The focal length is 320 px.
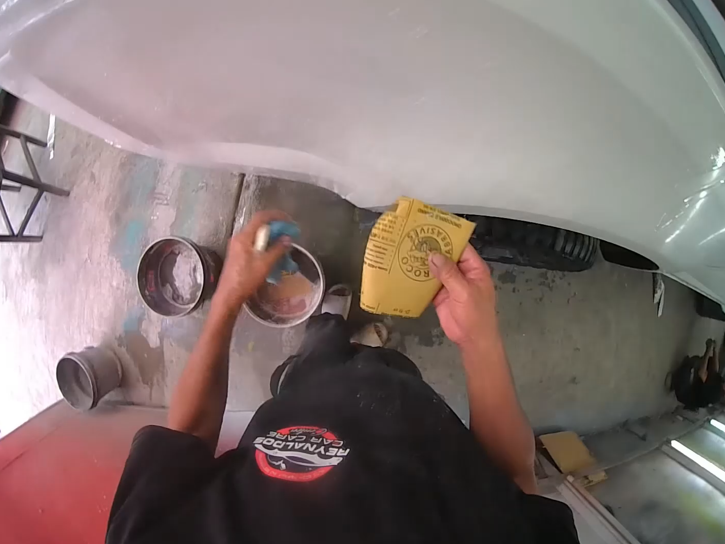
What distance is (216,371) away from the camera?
389 mm

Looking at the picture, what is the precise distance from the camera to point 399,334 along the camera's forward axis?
1.489 metres

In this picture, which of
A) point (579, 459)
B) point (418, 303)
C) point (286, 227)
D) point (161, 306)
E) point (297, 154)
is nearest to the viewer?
point (418, 303)

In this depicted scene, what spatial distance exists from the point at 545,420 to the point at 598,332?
0.685m

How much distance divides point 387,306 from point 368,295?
2.7 cm

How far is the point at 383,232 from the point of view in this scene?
340 mm

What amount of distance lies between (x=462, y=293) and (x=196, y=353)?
0.350 metres

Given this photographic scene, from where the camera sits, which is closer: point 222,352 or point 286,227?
point 222,352

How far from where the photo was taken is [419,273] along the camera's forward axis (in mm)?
362

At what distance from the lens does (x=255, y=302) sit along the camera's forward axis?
4.088ft

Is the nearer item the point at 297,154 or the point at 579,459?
the point at 297,154

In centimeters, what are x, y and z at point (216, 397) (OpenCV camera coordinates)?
(-20.4, 17.4, 38.4)

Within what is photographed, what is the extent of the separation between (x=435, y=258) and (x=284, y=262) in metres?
0.226

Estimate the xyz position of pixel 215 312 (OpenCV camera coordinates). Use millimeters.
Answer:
(-202, 54, 399)

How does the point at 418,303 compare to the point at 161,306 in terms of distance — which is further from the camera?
the point at 161,306

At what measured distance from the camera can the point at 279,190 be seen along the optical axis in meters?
1.380

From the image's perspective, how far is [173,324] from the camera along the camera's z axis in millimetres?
1375

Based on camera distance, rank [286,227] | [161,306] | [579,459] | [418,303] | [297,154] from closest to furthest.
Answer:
1. [418,303]
2. [286,227]
3. [297,154]
4. [161,306]
5. [579,459]

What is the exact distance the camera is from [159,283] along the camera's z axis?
117.9 centimetres

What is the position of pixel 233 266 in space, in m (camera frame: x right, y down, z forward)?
(-0.177, -0.009, 0.412)

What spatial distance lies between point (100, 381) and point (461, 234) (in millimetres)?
1762

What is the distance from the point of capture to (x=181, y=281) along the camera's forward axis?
47.97 inches

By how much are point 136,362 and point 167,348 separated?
0.266 meters
